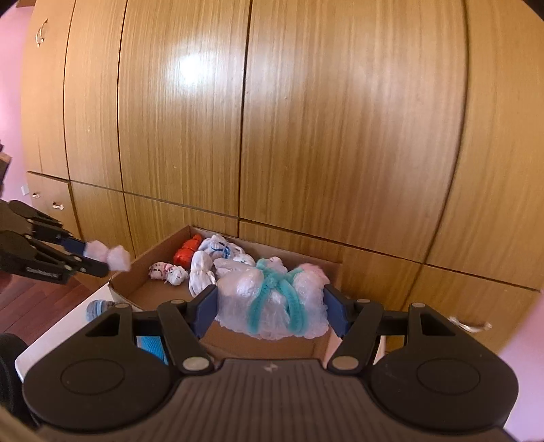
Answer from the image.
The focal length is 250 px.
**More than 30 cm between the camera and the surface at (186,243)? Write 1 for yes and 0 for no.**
1

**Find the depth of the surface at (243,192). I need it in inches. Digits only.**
15

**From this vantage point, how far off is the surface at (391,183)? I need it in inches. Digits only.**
12

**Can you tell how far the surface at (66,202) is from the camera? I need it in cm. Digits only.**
62

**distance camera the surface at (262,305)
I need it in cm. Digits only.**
12

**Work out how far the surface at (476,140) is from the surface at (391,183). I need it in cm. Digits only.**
14

